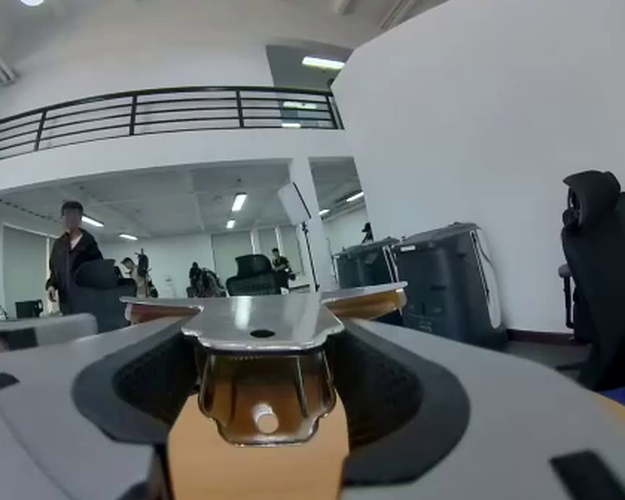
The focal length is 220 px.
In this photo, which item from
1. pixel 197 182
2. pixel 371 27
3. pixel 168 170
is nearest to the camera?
pixel 168 170

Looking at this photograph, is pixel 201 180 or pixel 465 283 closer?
pixel 465 283

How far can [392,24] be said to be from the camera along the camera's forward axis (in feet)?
14.120

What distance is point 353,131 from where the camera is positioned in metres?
3.147

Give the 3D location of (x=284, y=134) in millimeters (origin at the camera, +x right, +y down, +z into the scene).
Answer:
(-350, -1611, 2884)

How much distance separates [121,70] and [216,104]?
1.813 m

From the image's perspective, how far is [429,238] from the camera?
5.179ft

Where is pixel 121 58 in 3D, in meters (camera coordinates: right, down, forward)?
(-3.032, -3.045, 2.003)

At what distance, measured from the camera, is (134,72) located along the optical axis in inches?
84.05

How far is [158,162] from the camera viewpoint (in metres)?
2.163

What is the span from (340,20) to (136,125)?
533.6 cm

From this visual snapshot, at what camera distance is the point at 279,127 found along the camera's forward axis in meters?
2.860

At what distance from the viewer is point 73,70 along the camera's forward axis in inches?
64.38

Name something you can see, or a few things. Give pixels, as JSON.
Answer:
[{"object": "clip", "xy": [252, 389]}]

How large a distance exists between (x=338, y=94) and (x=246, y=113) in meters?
1.579

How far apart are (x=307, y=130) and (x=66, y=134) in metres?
3.574

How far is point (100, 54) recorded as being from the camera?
1814 mm

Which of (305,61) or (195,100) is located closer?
(195,100)
